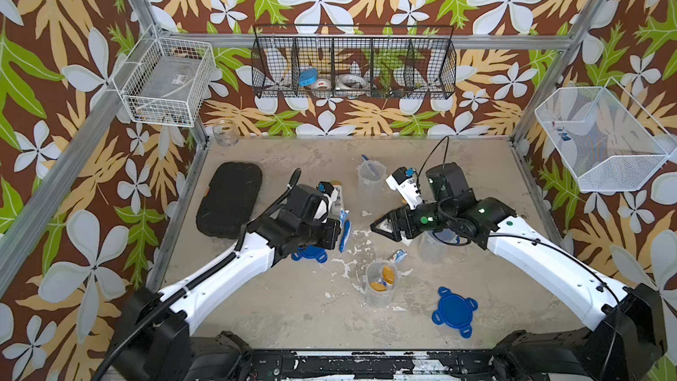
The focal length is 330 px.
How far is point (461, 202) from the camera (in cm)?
61.4
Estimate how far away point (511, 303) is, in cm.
85.7
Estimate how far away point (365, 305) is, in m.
0.856
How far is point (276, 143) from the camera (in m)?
1.225
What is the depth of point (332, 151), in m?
1.201
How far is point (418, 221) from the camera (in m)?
0.679
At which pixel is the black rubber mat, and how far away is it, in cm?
(227, 206), 96.4 cm
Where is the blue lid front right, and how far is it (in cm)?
(455, 311), 84.0 cm
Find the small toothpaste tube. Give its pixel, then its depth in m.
(400, 255), 0.931 m
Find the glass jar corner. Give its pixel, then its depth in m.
(226, 132), 1.240 m
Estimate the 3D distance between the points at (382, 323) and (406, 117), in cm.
70.5
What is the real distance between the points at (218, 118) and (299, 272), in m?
0.647
